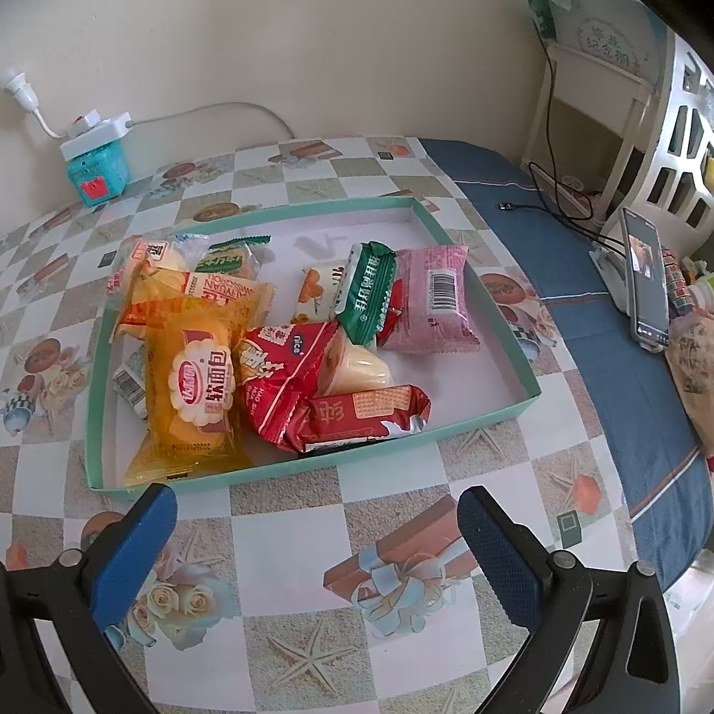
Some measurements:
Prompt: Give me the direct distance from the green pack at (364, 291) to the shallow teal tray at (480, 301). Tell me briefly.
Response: About 133 millimetres, straight-line.

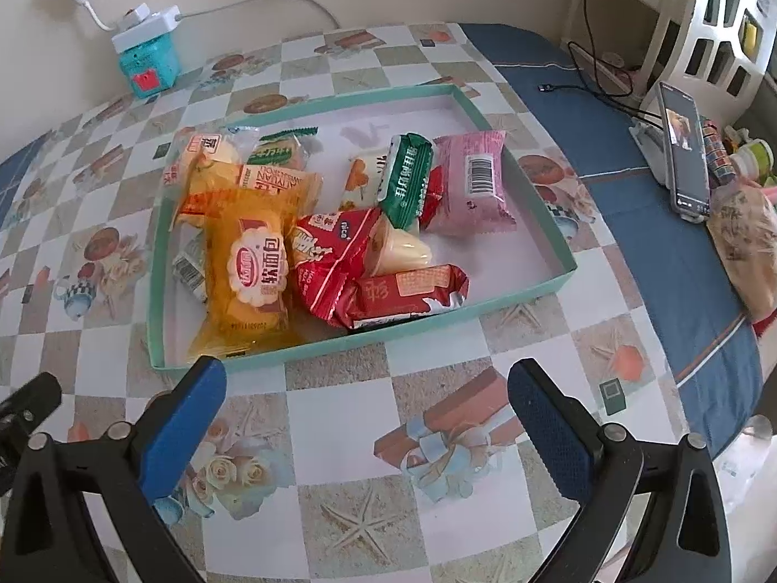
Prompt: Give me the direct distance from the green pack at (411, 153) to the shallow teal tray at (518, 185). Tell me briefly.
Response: About 129 millimetres, straight-line.

